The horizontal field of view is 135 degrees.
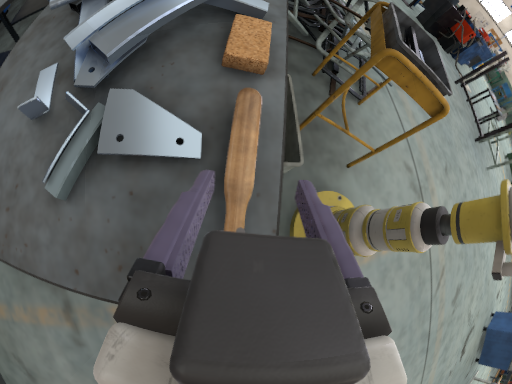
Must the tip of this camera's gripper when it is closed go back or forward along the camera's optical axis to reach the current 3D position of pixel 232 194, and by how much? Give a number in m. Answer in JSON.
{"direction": "forward", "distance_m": 0.042}

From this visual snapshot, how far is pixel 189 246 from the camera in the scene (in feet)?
0.326

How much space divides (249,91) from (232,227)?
156 millimetres

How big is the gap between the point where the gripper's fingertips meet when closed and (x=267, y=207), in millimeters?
92

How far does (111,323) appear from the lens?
2.364 feet

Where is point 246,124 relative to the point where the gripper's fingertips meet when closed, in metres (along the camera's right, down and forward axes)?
(-0.010, -0.067, 0.060)

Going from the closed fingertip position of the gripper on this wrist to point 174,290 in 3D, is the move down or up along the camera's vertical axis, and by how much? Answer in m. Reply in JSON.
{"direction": "down", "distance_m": 0.034}

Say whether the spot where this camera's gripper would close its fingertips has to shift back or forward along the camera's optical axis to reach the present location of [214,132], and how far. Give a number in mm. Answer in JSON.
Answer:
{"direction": "forward", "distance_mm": 87}

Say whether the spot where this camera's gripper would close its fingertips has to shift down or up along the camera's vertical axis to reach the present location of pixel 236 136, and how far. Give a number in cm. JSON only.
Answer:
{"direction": "up", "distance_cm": 5.3}

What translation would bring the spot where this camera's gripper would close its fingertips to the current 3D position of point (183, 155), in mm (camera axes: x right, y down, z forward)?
(-81, -35, 64)

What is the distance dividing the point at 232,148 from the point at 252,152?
0.84 inches

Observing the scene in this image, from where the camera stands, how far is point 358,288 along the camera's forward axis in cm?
6.3

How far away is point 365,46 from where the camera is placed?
98.1cm

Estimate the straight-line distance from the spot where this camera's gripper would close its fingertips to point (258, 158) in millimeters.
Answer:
102

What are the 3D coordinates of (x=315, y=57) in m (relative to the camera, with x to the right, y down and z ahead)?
(0.422, -0.955, 1.303)

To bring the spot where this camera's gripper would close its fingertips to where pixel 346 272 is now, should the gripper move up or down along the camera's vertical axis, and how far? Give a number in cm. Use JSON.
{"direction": "down", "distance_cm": 4.0}

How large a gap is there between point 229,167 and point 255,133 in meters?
0.049

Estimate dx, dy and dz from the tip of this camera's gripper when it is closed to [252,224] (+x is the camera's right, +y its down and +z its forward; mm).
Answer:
(-4, 43, 79)

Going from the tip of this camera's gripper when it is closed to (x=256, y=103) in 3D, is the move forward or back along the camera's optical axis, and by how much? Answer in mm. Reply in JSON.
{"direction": "forward", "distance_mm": 68}

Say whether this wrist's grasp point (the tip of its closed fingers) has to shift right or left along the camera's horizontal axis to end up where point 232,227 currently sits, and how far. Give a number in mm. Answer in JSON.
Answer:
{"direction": "left", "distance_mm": 22}
